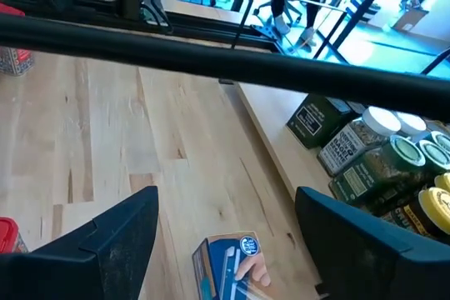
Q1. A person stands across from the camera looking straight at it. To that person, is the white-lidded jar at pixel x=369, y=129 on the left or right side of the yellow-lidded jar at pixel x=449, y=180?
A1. right

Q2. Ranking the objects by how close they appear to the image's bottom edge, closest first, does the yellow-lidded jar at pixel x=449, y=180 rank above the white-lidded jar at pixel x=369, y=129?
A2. yes

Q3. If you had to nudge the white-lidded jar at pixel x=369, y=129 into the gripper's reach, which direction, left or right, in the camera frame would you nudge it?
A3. left

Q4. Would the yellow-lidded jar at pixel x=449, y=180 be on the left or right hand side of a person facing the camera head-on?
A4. left

